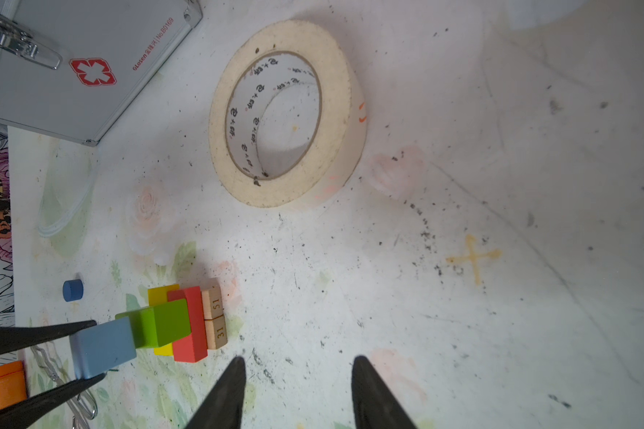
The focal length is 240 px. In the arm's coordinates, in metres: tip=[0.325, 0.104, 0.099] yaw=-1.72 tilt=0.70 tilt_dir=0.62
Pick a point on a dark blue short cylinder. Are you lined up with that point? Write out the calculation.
Dark blue short cylinder: pixel (73, 285)
Where the gripper would land if lowered straight down: (361, 308)
Error right in the image ≈ -0.436 m
Error up in the image ≈ -0.021 m (measured in the arm's xy plane; from this camera angle, the point appears above the landing spot)
Image right, in the arm's axes = (cos(yaw), sin(yaw)) = (cos(-1.72), sin(-1.72)) = (-0.149, -0.989)
Image up, in the arm's axes = (-sin(yaw), cos(yaw)) = (0.989, -0.149)
Move = error right × image right + error up × image up = -0.436 × (-0.149, -0.989) + (-0.021) × (0.989, -0.149) = (0.044, 0.434) m
Goal = tip + move = (0.325, 0.104) + (0.044, 0.434) = (0.369, 0.538) m
Length of the move = √(0.044² + 0.434²) = 0.436 m
Lined up (within 0.02 m)? 0.436 ≥ 0.02, so no
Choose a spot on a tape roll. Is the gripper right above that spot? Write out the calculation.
Tape roll: pixel (292, 53)
Where the gripper would land if lowered straight down: (361, 308)
Error right in the image ≈ -0.033 m
Error up in the image ≈ 0.159 m
Image right, in the arm's axes = (cos(yaw), sin(yaw)) = (cos(-1.72), sin(-1.72)) = (-0.149, -0.989)
Image up, in the arm's axes = (-sin(yaw), cos(yaw)) = (0.989, -0.149)
Move = error right × image right + error up × image up = -0.033 × (-0.149, -0.989) + 0.159 × (0.989, -0.149) = (0.162, 0.009) m
Goal = tip + move = (0.325, 0.104) + (0.162, 0.009) = (0.487, 0.113) m
Length of the move = √(0.162² + 0.009²) = 0.162 m
Lined up (within 0.02 m)? 0.162 ≥ 0.02, so no
